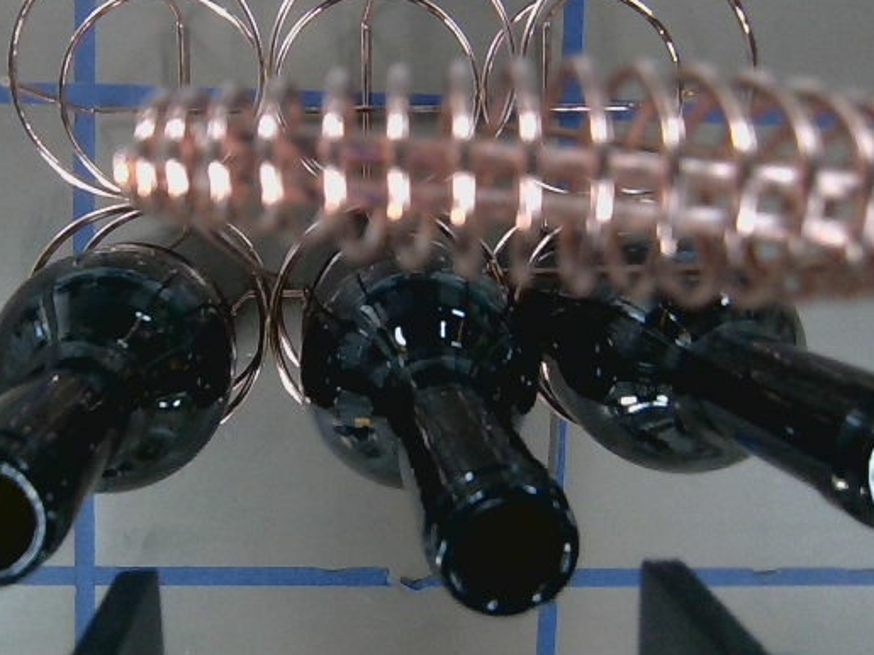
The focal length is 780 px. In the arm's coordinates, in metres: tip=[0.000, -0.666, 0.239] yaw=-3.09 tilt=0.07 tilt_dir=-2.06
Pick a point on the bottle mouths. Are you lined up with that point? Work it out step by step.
Bottle mouths: at (503, 538)
Spot straight below the gripper: (368, 480)
Gap right in the picture: about 0.018 m
Gap up in the picture: about 0.014 m (measured in the arm's xy plane; from this camera angle, the point appears below the landing spot)
Picture right, in the arm's axes = (cos(yaw), sin(yaw)) = (cos(-3.09), sin(-3.09)) = (-0.999, -0.052)
Picture up, in the arm's axes = (-sin(yaw), cos(yaw)) = (0.052, -0.999)
Move = gap right * picture right + gap up * picture up = 0.018 * (-0.999, -0.052) + 0.014 * (0.052, -0.999) = (-0.017, -0.015) m
Goal = tip + move = (0.000, -0.666) + (-0.017, -0.015) = (-0.017, -0.681) m
Length of the move = sqrt((-0.017)^2 + (-0.015)^2) = 0.023 m
Lined up (within 0.02 m)? 0.023 >= 0.02, so no
